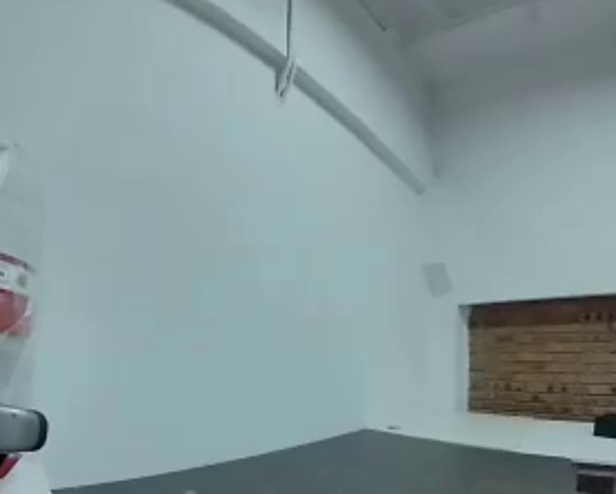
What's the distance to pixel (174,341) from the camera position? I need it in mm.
Looks like 737 mm.

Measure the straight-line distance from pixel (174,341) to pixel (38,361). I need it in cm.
approx 30.4 cm

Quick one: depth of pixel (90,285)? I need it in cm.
Roughly 63.1 cm.

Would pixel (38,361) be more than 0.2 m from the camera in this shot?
Yes.

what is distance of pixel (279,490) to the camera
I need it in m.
Around 0.566 m.

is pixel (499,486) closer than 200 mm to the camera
No.

